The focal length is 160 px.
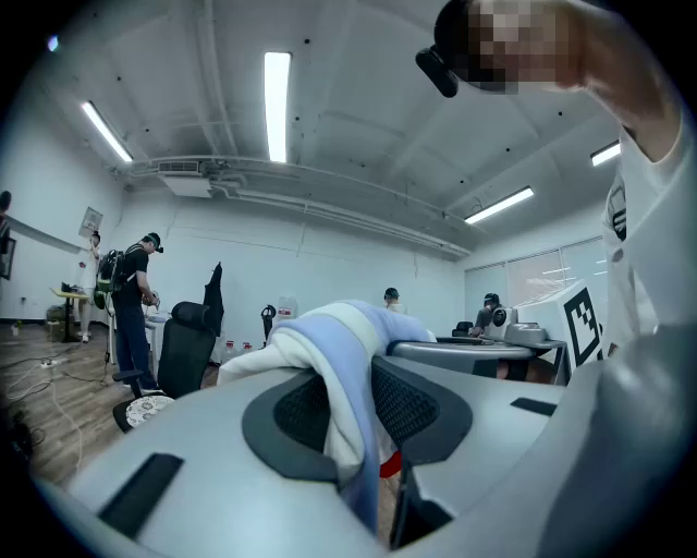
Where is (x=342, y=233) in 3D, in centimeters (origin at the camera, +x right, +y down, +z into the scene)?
(-10.3, -77.4, 293.8)

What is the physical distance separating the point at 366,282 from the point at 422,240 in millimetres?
1353

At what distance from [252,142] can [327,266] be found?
7.583ft

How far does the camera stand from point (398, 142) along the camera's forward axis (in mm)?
2015

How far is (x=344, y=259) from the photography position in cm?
286.1

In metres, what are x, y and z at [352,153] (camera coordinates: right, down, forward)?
(0.067, -2.010, 2.320)

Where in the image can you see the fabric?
(340, 361)

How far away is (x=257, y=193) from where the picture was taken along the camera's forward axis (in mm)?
2032

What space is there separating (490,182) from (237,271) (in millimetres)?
4271

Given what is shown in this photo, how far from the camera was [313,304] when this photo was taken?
8.457ft

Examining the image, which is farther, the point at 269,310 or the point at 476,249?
the point at 476,249

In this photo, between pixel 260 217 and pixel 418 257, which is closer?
pixel 260 217

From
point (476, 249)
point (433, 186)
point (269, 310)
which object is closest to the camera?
point (269, 310)

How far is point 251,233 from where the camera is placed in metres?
2.463

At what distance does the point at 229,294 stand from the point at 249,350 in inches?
35.51

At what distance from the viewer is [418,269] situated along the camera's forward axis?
3286mm

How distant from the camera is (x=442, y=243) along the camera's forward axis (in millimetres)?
2927

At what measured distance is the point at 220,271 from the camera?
6.585 feet
